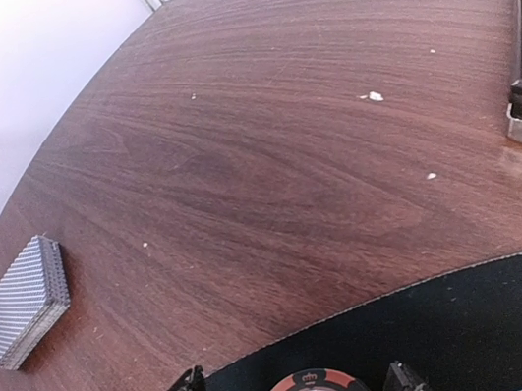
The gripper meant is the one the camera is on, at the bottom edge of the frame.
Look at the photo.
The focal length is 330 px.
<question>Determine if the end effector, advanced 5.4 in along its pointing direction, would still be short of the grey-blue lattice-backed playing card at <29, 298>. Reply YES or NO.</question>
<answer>NO</answer>
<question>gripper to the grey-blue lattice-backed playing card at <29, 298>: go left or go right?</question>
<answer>The grey-blue lattice-backed playing card at <29, 298>? left.</answer>
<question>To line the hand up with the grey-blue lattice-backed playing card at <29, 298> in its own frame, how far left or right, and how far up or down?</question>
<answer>You'd move 6.5 in left and 1.1 in down.</answer>
